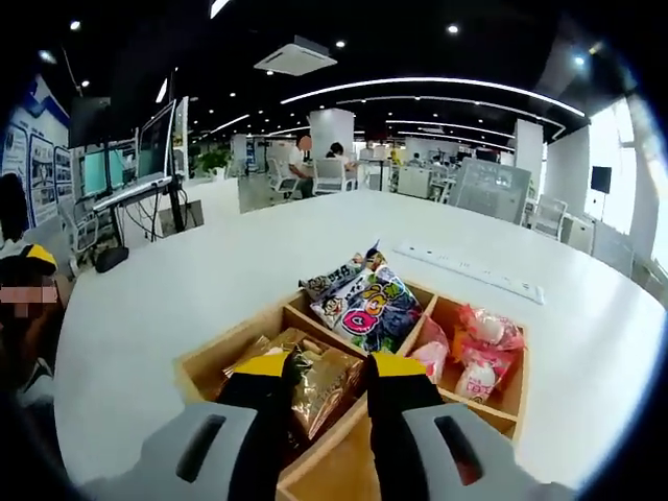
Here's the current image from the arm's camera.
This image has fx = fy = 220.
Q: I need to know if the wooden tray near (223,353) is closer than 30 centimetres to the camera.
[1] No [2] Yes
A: [2]
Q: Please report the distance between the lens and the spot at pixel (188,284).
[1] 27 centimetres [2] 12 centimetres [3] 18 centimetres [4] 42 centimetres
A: [1]
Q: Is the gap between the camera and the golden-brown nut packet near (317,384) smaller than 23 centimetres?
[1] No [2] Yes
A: [2]
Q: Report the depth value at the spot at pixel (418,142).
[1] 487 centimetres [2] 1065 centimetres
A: [1]
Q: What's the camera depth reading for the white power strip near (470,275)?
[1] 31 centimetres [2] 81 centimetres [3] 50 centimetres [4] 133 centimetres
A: [1]
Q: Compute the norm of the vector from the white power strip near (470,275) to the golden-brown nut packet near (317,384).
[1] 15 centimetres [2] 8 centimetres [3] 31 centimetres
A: [3]
